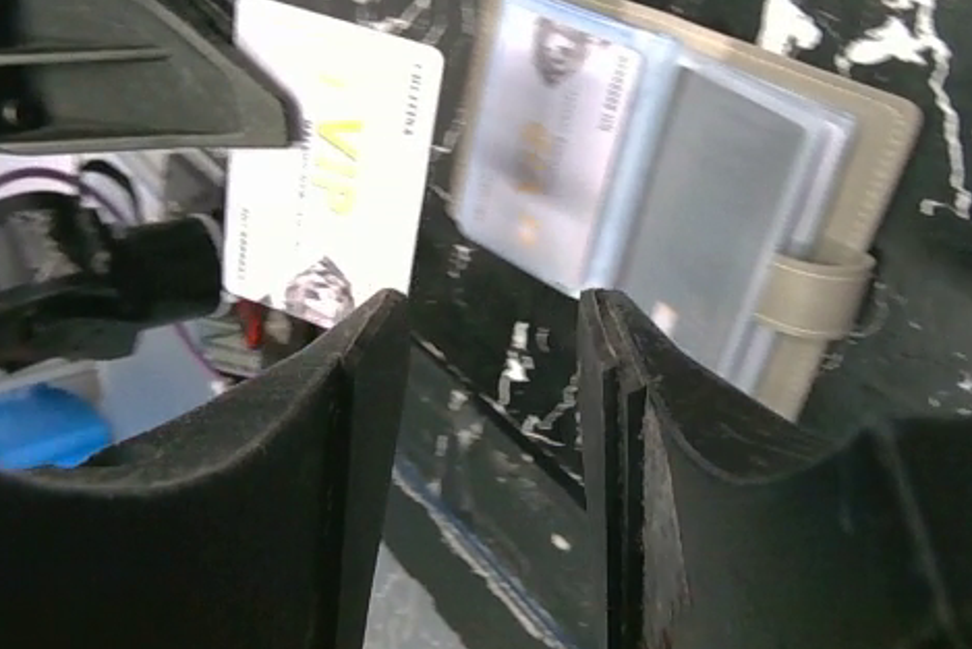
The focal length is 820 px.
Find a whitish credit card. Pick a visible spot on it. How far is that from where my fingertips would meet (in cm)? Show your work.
Where the fingertips would meet: pixel (491, 303), depth ≈ 14.9 cm
Whitish credit card: pixel (560, 83), depth ≈ 27.1 cm
Ahead = object depth − fingertip depth = 27.1 − 14.9 = 12.2 cm
Right of the fingertips ≈ 1.6 cm
Down from the fingertips ≈ -5.9 cm
Total distance = √(ahead² + right² + down²) = √(12.2² + 1.6² + (-5.9)²) = 13.6 cm
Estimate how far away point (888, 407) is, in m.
0.223
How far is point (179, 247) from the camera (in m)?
0.462
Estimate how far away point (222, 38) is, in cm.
19.7
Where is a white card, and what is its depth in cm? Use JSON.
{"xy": [324, 208], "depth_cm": 20.9}
